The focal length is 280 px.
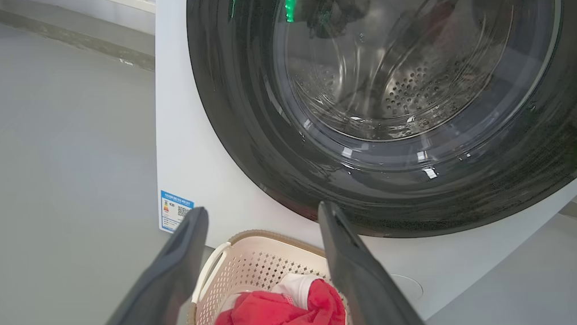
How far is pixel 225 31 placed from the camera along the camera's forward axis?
0.293 meters

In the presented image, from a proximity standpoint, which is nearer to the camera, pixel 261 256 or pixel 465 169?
pixel 465 169

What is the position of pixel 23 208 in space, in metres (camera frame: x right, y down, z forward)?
(-0.528, 0.091, 0.502)

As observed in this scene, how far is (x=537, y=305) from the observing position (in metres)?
0.690

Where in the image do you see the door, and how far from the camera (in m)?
(249,105), 0.339 m

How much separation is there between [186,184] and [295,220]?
0.632 feet

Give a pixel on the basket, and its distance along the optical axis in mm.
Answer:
(249, 259), 481 mm

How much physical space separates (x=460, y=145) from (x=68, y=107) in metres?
0.939

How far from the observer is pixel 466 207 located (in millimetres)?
343

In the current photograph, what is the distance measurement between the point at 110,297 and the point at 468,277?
586 mm

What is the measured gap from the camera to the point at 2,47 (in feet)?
2.631

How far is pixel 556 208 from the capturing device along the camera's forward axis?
0.362 meters

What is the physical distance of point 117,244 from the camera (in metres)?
0.507

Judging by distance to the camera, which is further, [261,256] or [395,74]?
[261,256]

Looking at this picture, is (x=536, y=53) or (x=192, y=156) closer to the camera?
(x=536, y=53)

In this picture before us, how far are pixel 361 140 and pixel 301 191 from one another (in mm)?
105

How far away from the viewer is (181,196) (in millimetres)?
475

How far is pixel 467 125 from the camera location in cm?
33.9

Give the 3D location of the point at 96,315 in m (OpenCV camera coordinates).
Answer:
(-0.302, 0.241, 0.407)
